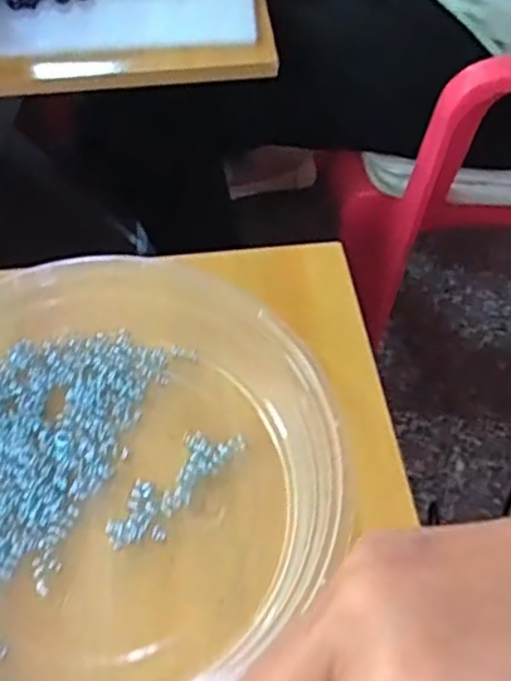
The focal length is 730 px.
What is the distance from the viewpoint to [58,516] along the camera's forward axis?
31.2 cm

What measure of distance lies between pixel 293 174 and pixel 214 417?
839 mm

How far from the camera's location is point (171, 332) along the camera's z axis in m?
0.371

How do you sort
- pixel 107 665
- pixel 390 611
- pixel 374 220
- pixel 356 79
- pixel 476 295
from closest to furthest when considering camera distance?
pixel 390 611, pixel 107 665, pixel 356 79, pixel 374 220, pixel 476 295

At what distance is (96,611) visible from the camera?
297 millimetres

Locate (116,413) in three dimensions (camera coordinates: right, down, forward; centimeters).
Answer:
(-6.5, 3.4, 34.1)

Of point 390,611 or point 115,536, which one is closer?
point 390,611

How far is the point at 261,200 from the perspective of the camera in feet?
3.183

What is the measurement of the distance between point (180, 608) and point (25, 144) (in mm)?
695

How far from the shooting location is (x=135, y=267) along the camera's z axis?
0.350m

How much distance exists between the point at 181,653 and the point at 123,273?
0.168 meters

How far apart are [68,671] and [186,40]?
0.489 m

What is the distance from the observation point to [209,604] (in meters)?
0.305

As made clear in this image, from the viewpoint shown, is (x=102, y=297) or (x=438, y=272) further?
(x=438, y=272)

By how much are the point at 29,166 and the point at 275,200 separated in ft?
1.082

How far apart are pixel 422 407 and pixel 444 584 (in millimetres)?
796

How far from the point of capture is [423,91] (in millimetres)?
639

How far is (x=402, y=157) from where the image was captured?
707 millimetres

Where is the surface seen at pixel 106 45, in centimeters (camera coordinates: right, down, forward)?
(-12.6, -24.9, 59.2)

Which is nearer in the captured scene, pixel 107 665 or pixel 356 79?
pixel 107 665

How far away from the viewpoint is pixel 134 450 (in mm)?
335

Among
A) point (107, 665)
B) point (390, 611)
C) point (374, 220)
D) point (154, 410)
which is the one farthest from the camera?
point (374, 220)

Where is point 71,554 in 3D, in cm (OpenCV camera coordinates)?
(-7.8, 8.9, 30.7)
